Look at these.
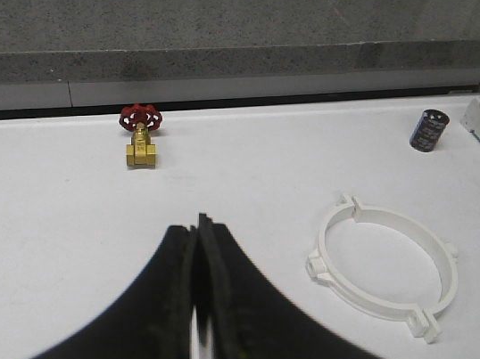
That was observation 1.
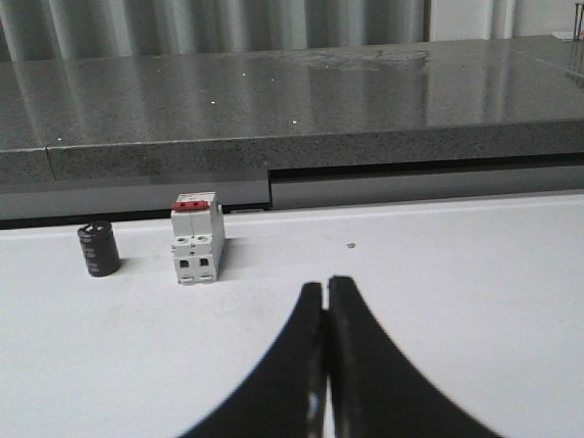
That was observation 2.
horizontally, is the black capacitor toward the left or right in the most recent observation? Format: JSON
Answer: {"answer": "left"}
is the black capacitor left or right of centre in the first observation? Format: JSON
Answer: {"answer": "right"}
